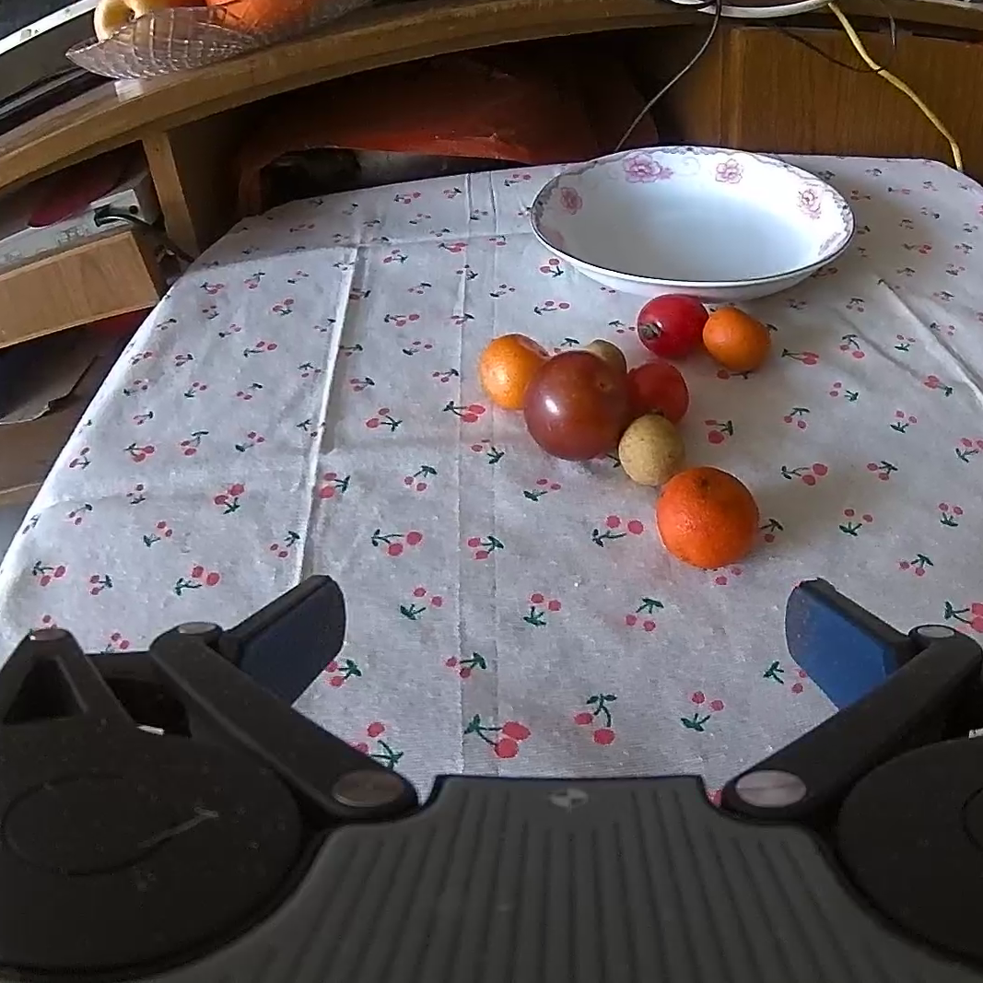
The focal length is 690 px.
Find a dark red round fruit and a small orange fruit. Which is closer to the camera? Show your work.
Dark red round fruit: at (575, 406), depth ~ 25.0 cm
Small orange fruit: at (703, 510), depth ~ 21.7 cm
Comparison: 21.7 < 25.0
Closer: small orange fruit
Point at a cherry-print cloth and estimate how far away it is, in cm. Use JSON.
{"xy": [949, 436], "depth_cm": 26.5}
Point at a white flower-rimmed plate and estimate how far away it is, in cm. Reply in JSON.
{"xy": [713, 224], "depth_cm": 40.4}
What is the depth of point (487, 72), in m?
0.51
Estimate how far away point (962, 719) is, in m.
0.08
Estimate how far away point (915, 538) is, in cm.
22.8
